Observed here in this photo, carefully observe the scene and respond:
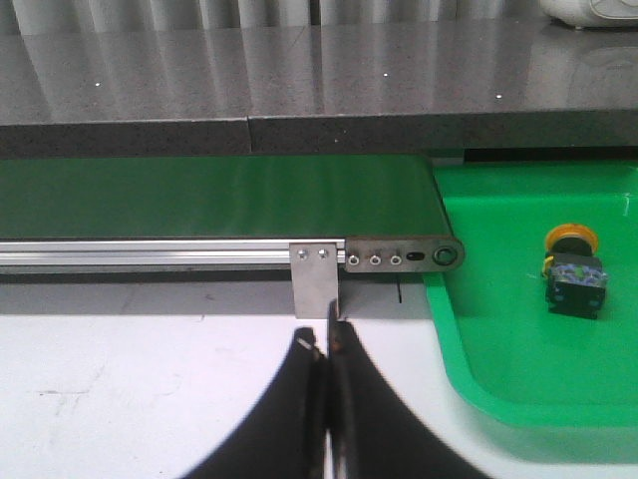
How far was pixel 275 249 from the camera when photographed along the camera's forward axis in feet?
1.137

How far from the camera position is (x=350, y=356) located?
9.5 cm

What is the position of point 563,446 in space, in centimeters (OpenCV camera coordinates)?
(13.6, 12.0, 27.2)

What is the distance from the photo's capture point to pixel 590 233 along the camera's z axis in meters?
0.396

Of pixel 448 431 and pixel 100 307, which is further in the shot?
pixel 100 307

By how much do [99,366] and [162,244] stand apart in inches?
3.71

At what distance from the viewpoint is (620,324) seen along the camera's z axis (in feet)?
1.150

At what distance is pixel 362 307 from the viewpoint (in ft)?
1.253

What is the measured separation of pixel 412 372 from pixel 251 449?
27.4 centimetres

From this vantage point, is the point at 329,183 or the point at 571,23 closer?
the point at 329,183

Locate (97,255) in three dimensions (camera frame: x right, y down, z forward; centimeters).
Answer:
(-15.9, 2.0, 36.0)

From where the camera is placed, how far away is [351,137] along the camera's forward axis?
51.0cm

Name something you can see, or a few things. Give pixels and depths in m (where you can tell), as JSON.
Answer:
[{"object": "green belt", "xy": [210, 195], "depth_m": 0.405}, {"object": "button", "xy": [573, 270], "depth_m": 0.359}, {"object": "green tray", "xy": [469, 349]}]

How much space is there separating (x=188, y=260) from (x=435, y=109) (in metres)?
0.294

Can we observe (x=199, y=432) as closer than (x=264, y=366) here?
Yes

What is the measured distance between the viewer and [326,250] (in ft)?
1.123

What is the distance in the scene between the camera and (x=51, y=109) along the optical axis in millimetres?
572

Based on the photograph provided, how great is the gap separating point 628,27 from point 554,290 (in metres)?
0.702
